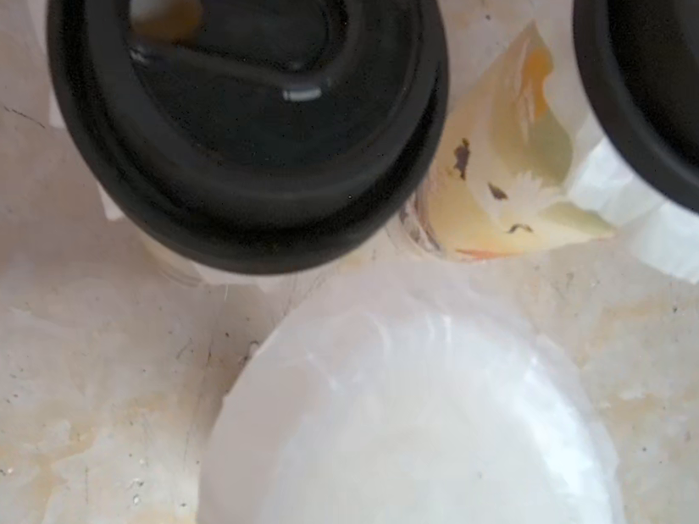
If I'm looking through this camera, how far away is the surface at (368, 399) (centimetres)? 9.4cm
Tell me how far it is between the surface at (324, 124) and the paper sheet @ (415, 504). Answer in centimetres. 6.8cm
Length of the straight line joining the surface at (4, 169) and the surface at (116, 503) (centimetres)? 16.1cm
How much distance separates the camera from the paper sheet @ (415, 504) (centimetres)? 9.7cm
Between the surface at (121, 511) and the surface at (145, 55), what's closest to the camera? the surface at (145, 55)
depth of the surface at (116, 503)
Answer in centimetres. 25.2cm
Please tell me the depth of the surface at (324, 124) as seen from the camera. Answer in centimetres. 11.5cm
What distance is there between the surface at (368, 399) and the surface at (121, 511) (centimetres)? 21.4cm
